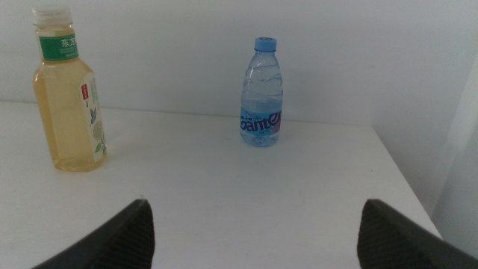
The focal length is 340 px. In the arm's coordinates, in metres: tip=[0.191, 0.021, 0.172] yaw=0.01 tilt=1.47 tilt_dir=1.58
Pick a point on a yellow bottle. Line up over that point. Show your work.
Yellow bottle: pixel (71, 97)
Where the gripper would land: below the picture
Gap right in the picture ≈ -0.203 m
Gap up in the picture ≈ 0.287 m
Picture right, in the arm's axes = (cos(yaw), sin(yaw)) = (cos(0.01), sin(0.01)) = (1.000, 0.010)
Picture up, in the arm's axes = (-sin(yaw), cos(yaw)) = (-0.010, 1.000)
Move = gap right * picture right + gap up * picture up = -0.203 * (1.000, 0.010) + 0.287 * (-0.010, 1.000) = (-0.206, 0.285) m
New position = tip + move = (0.191, 0.021) + (-0.206, 0.285) = (-0.015, 0.306) m
Length of the move = sqrt((-0.206)^2 + 0.285^2) = 0.352 m
Lined up to begin with (within 0.02 m)? 0.352 >= 0.02, so no
